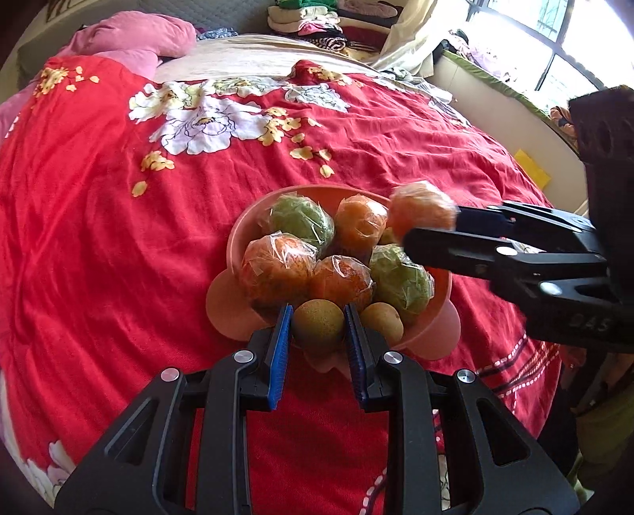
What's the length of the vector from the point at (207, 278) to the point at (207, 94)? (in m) About 0.320 m.
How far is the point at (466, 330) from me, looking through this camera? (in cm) The point at (466, 330) sits about 15.4 cm away.
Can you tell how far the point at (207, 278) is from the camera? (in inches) Looks like 5.6 in.
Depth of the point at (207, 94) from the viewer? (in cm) Its depth is about 29.2 cm.
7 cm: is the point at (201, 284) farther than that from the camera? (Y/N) Y
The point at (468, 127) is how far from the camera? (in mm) That's 415 mm.
